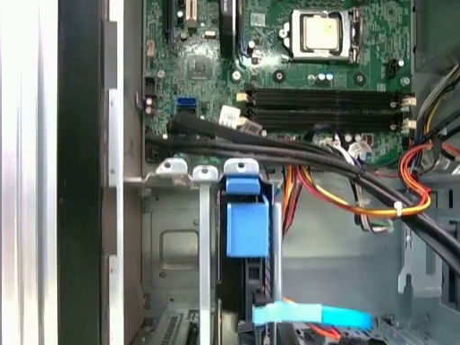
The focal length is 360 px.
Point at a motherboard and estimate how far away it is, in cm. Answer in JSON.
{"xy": [293, 56], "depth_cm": 31.7}
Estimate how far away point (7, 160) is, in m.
0.318
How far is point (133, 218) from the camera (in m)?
0.290
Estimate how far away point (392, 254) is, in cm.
34.5
